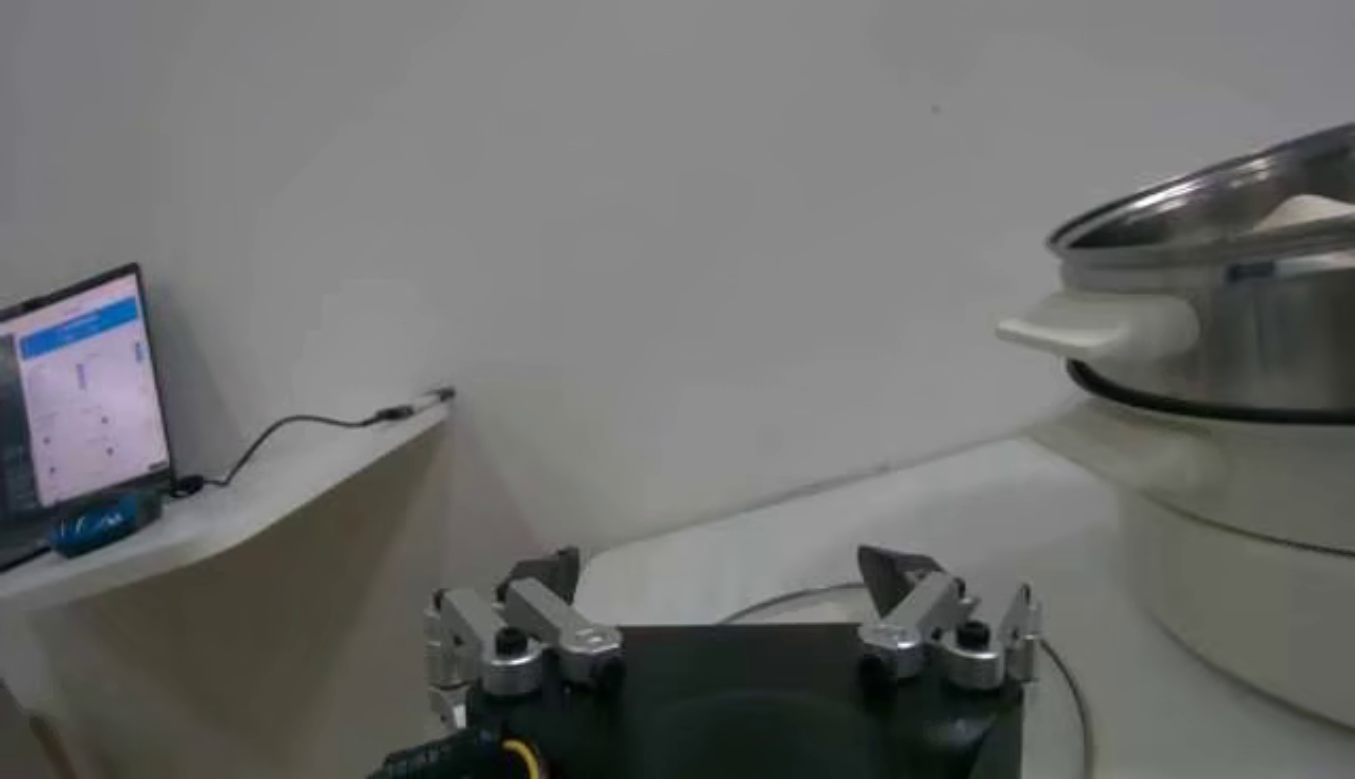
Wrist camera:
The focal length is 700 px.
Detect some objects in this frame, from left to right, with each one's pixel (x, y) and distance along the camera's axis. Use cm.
laptop: [81, 401]; 73.8 cm
black usb cable: [185, 485]; 65.5 cm
white electric steamer pot: [1205, 318]; 26.6 cm

